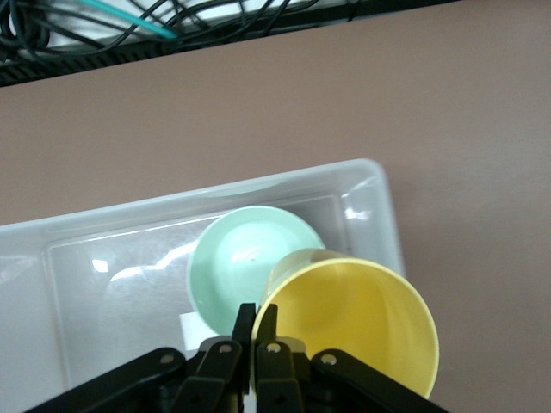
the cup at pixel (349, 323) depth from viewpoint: 199 mm.
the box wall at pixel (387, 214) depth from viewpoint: 225 mm.
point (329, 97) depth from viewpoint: 332 mm.
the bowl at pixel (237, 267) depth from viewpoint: 318 mm.
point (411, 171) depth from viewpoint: 329 mm.
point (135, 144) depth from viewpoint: 330 mm.
